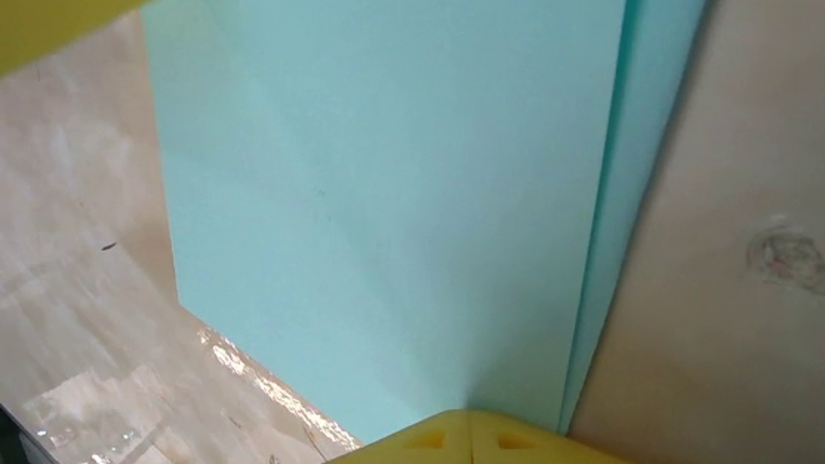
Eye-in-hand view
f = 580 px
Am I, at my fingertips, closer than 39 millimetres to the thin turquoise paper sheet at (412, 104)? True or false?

False.

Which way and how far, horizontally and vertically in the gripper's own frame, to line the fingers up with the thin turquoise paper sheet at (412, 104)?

Left by 9 millimetres and up by 53 millimetres.

